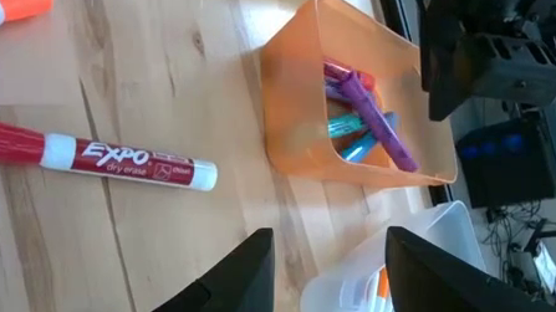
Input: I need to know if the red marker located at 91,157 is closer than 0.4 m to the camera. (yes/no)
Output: Yes
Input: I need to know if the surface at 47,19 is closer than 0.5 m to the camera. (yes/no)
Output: Yes
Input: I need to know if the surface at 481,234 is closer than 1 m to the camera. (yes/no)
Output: No
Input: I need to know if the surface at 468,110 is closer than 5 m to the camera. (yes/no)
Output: Yes
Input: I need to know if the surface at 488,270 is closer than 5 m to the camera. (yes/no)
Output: Yes
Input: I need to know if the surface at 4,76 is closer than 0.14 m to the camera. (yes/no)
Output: No
